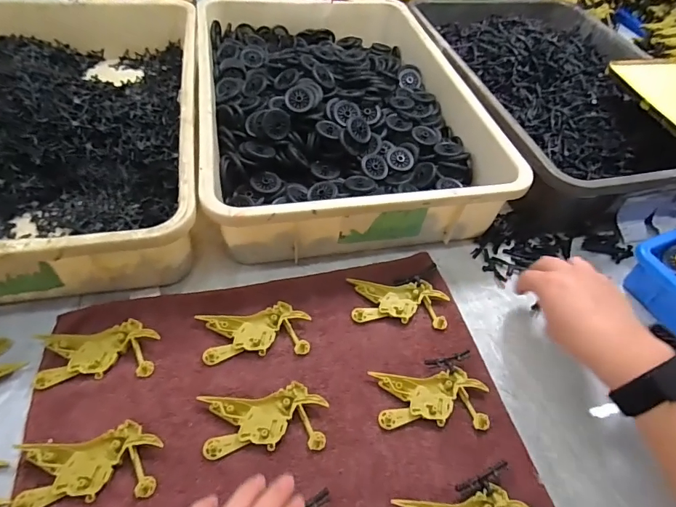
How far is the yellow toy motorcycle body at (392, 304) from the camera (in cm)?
44.2
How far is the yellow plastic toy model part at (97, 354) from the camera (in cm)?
37.9
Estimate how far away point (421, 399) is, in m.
0.374
